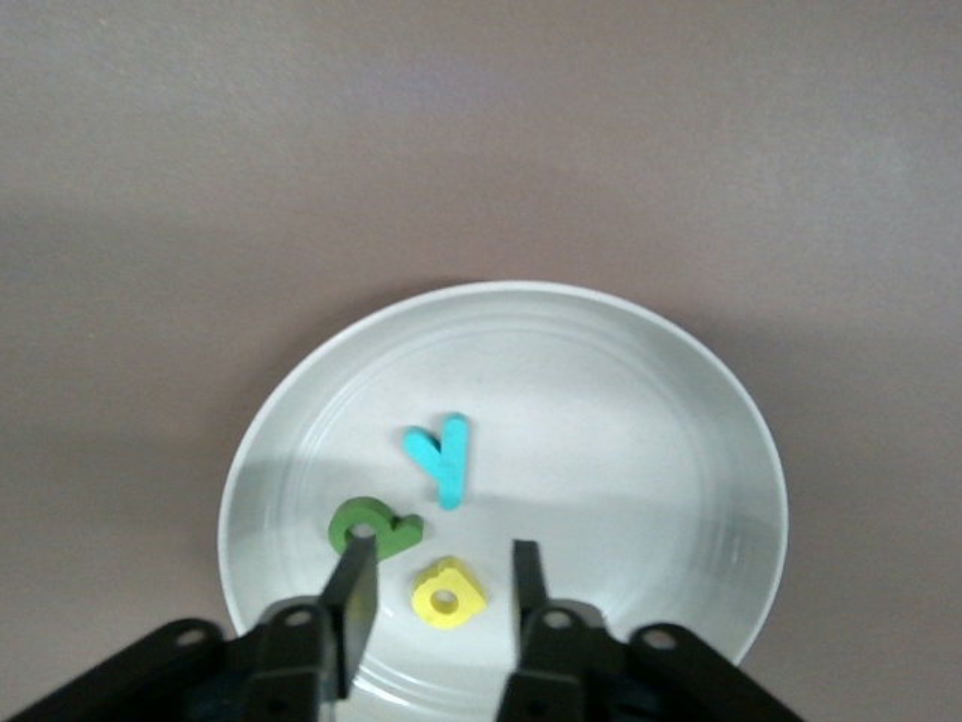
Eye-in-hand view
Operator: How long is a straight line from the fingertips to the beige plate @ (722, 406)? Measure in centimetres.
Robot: 10.8
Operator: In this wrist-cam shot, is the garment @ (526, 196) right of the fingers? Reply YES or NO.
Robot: can't see any garment
